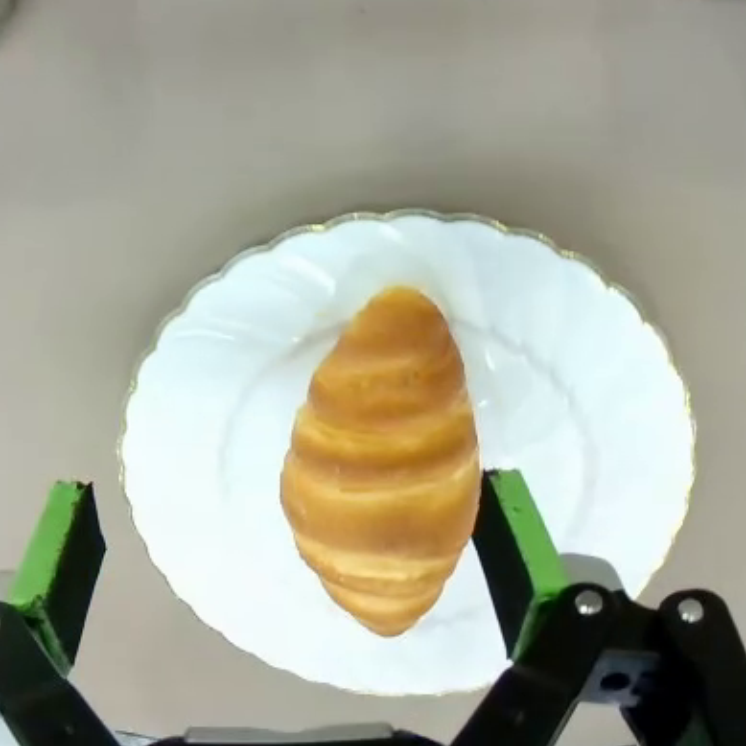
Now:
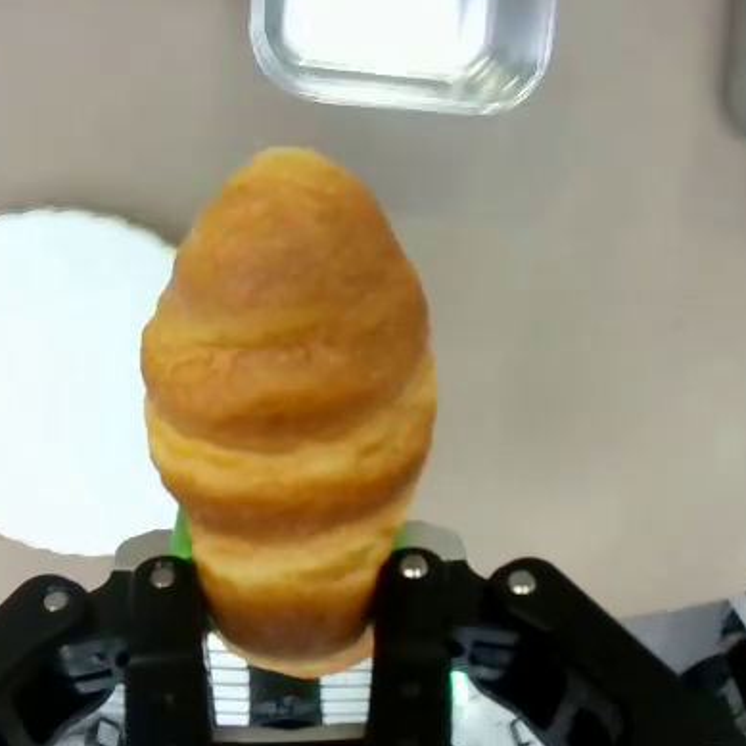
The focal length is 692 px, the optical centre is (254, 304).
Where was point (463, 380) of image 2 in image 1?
out of view
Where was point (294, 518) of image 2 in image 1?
moved
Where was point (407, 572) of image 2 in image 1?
on the gripper
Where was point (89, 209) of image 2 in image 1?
[433, 212]
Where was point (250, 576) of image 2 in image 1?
moved
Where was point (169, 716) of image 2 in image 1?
on the gripper
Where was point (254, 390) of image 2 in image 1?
moved
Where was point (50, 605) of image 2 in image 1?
on the gripper
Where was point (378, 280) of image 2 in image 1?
moved
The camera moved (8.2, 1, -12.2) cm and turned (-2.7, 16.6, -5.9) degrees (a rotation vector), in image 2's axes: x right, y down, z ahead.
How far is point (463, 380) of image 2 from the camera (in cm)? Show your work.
Same point in image 1: out of view, so can't triangulate
Depth by eye ≈ 38.9 cm
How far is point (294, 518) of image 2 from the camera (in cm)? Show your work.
Same point in image 1: it moved, so can't triangulate
Depth by eye ≈ 9.8 cm
